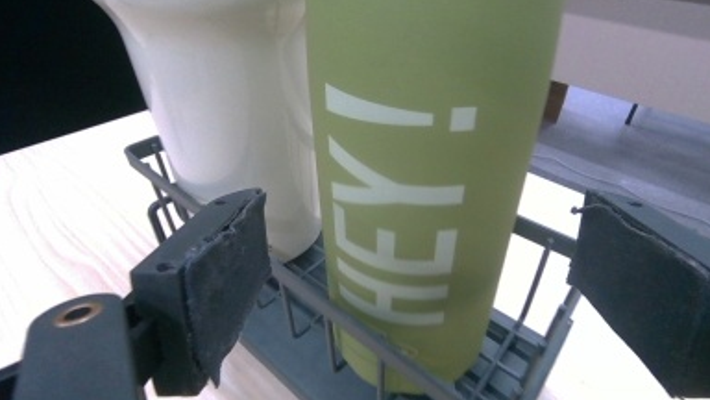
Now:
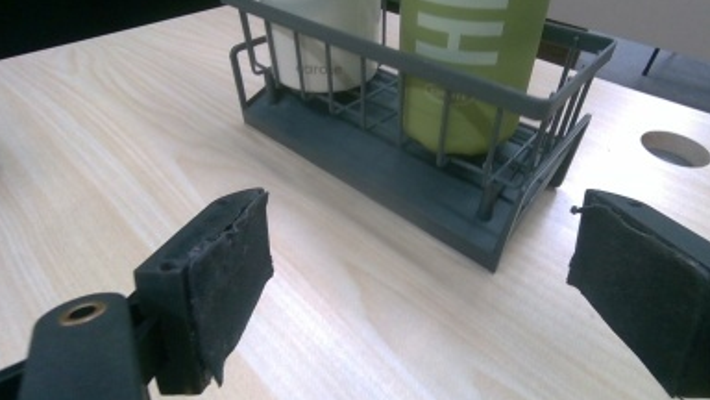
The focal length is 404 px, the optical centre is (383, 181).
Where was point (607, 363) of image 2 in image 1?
out of view
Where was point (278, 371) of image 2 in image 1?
out of view
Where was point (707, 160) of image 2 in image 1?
hidden
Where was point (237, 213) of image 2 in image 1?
on the gripper
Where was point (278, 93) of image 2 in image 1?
hidden
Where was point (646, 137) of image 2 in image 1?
hidden
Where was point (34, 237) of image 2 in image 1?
out of view
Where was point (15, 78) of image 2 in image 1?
out of view
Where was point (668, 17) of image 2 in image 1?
[648, 75]
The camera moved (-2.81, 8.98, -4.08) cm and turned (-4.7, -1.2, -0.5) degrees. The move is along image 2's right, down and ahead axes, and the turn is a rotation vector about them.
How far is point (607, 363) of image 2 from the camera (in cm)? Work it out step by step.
Match in image 1: out of view, so can't triangulate
Estimated depth ~ 18.4 cm
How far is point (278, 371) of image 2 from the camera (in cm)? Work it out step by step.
Match in image 1: out of view, so can't triangulate
Estimated depth ~ 17.8 cm
